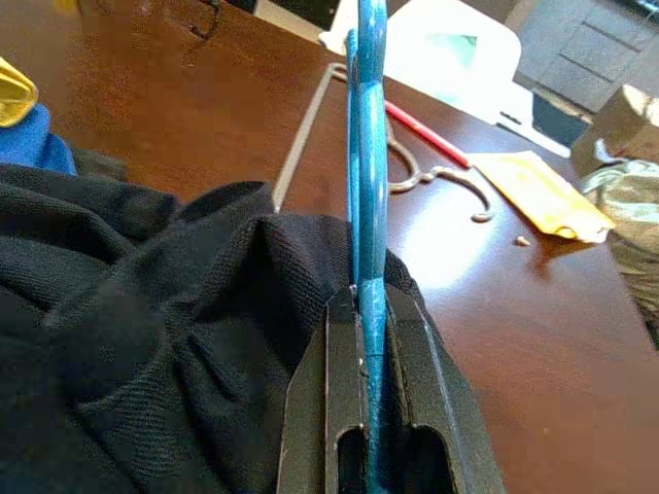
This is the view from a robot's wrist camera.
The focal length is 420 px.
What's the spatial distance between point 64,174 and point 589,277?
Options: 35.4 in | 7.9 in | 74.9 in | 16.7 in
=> 16.7 in
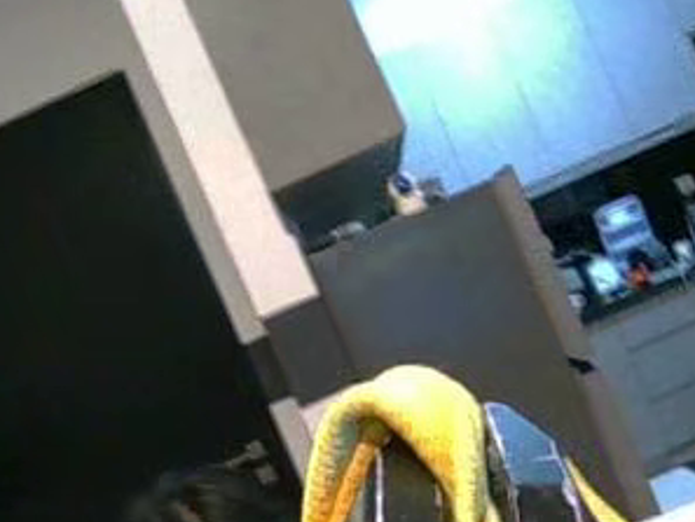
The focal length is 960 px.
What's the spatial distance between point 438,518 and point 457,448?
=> 0.3 in
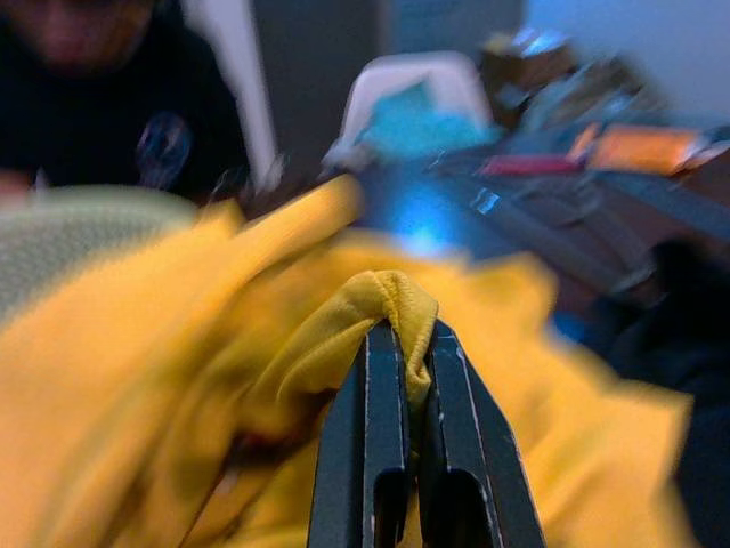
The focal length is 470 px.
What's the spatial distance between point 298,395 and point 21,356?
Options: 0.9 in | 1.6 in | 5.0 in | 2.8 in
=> 5.0 in
